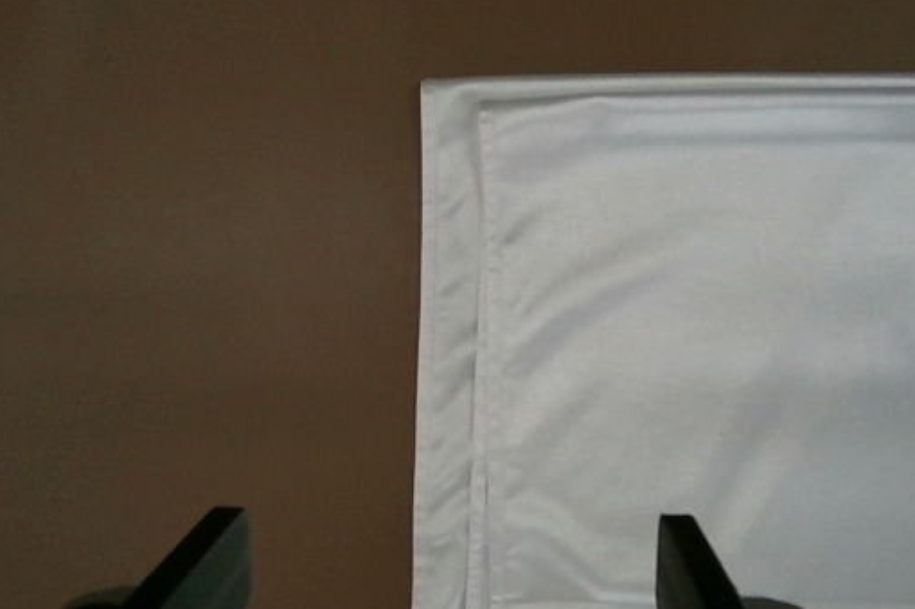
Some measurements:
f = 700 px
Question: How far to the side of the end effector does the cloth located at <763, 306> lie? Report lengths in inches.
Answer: right 7.4 inches

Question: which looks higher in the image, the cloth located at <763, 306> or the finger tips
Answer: the cloth located at <763, 306>

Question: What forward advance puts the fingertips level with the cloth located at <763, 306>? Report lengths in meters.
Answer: approximately 0.310 meters

